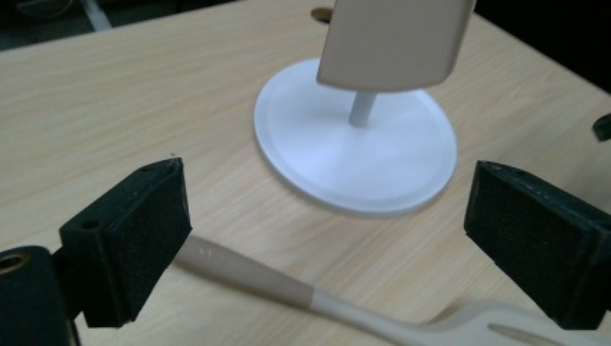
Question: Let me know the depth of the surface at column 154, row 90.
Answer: about 325 millimetres

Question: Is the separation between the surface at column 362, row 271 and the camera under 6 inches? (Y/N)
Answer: N

